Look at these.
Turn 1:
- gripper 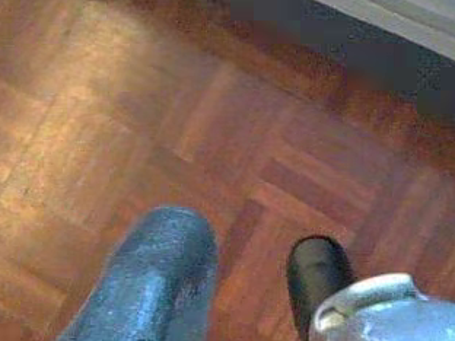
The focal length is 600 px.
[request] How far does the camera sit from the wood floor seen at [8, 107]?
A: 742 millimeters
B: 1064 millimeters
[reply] A: 742 millimeters
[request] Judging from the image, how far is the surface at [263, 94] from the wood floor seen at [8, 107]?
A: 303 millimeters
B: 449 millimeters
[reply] A: 303 millimeters
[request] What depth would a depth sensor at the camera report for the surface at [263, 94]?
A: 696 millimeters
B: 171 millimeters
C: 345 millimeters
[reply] A: 696 millimeters
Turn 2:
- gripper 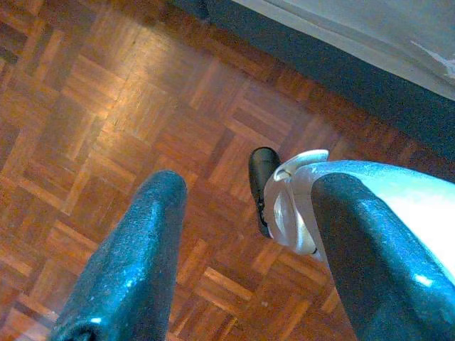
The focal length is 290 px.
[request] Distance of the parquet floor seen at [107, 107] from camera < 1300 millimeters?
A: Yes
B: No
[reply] A: Yes
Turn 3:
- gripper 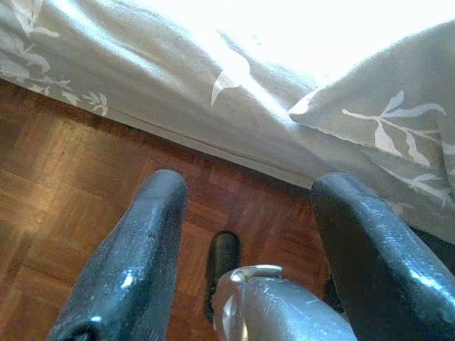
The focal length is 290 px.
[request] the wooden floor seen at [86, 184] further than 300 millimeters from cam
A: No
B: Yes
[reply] B: Yes
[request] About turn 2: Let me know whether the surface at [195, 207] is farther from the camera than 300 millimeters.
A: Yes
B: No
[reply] A: Yes
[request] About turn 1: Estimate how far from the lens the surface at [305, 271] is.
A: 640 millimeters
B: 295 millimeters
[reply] A: 640 millimeters
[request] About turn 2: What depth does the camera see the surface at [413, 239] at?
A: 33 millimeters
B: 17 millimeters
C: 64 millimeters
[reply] C: 64 millimeters
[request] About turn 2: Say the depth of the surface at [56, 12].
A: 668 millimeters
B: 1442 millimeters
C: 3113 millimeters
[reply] A: 668 millimeters
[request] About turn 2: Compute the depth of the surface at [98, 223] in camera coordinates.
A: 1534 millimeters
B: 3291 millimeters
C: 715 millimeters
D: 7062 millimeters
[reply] C: 715 millimeters
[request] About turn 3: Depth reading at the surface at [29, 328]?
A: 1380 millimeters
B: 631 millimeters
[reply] B: 631 millimeters
